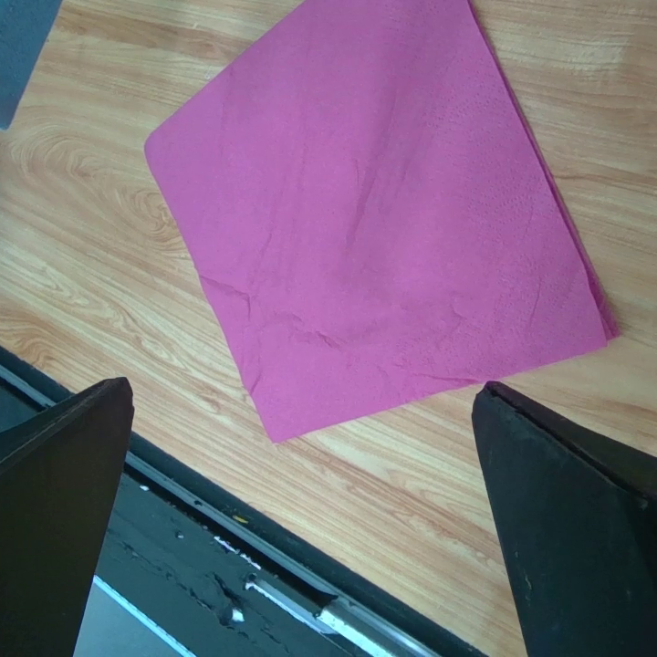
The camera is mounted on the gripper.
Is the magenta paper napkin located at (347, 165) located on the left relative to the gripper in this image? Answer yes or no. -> no
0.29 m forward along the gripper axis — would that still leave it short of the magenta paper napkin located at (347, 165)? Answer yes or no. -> no
